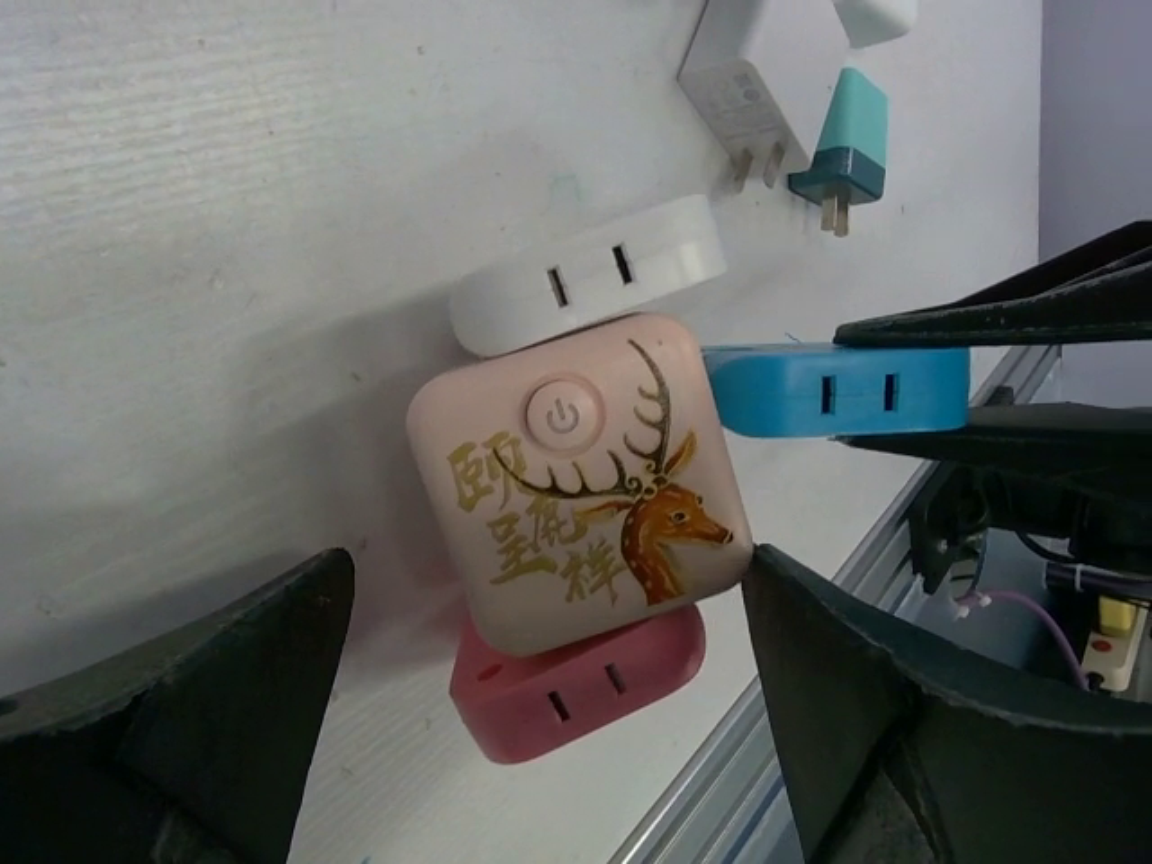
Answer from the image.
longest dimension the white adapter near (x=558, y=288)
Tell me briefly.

I make the white adapter near (x=558, y=288) about 5.3 centimeters.

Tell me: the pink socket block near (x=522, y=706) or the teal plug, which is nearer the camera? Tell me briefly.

I'd say the pink socket block.

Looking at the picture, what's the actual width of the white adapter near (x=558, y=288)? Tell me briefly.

That'd be about 1.5 centimeters.

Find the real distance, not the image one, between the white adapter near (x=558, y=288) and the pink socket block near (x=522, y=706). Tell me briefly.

8.0 centimeters

